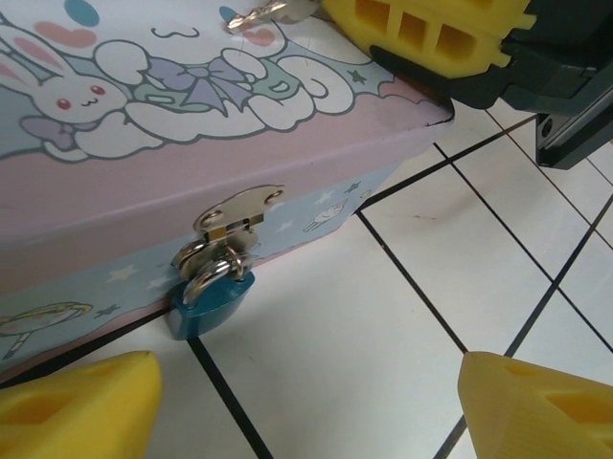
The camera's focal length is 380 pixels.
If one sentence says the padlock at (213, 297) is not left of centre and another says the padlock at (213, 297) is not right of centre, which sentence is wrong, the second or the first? The first
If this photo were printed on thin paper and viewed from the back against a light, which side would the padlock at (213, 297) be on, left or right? Right
